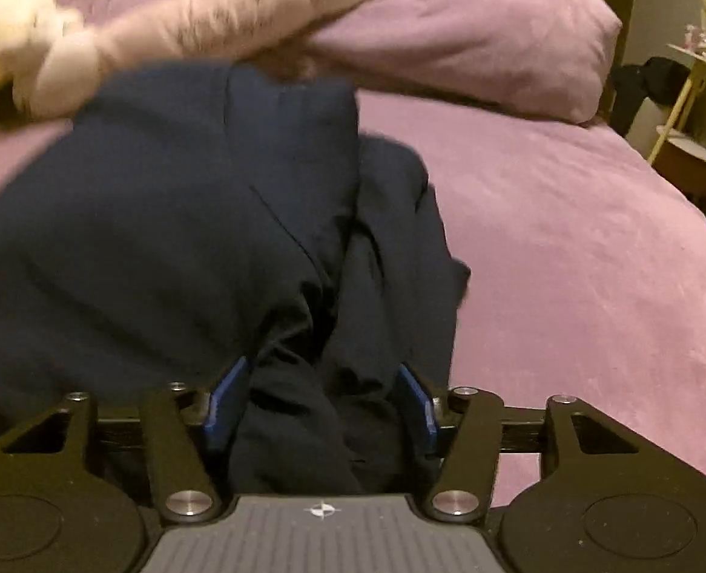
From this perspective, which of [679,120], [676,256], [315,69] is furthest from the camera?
[679,120]

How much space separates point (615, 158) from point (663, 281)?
0.304 metres

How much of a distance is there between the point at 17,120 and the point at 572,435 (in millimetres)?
811

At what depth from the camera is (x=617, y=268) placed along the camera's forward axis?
1.065ft

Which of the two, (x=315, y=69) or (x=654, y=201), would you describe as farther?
(x=315, y=69)

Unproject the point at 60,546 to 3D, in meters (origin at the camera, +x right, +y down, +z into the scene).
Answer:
(-0.036, 0.034, 0.041)

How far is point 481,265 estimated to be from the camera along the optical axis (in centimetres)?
31.4

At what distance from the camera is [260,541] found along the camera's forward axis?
5.0cm

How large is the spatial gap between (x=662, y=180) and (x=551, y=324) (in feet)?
1.423

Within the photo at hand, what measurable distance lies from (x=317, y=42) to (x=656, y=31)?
2.664 meters

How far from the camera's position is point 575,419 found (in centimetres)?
8.2

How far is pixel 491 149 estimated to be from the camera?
501mm

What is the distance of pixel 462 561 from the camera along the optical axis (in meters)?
0.047

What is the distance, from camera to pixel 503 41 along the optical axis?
0.580m

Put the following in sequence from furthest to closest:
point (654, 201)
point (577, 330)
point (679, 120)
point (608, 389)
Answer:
point (679, 120), point (654, 201), point (577, 330), point (608, 389)

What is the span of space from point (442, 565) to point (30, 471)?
6.2 cm

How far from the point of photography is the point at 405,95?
658 mm

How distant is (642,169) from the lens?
0.532 m

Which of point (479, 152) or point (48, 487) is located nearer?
point (48, 487)

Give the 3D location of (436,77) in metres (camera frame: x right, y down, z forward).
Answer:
(0.132, -0.318, 0.632)

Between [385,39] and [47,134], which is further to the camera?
[385,39]

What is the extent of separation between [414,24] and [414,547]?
735 millimetres

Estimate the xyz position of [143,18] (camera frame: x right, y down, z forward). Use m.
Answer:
(-0.315, -0.407, 0.543)
